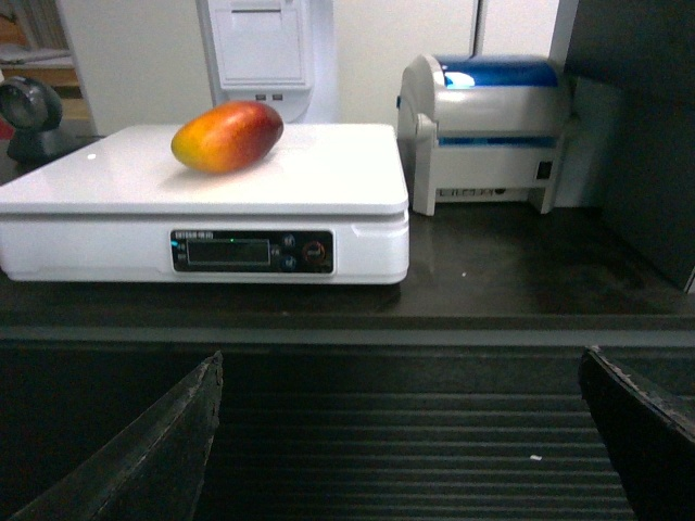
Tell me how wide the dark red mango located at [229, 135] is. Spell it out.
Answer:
Two inches.
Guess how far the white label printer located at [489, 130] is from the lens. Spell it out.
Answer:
Nineteen inches.
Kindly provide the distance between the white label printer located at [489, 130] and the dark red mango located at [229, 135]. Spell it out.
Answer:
Eleven inches.
